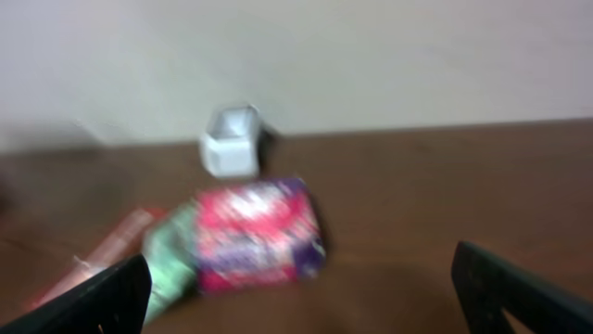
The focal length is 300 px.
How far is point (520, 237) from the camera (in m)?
0.315
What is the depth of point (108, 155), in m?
0.682
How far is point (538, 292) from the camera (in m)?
0.065
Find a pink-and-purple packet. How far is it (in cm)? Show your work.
Pixel: (258, 237)
Edge pixels: (196, 242), (318, 225)
Apparent size = √((318 - 196)² + (242 - 225)²) = 123 px
True size ≈ 12.3 cm
Depth = focal length × true size / apparent size = 300 × 12.3 / 123 = 30.0 cm
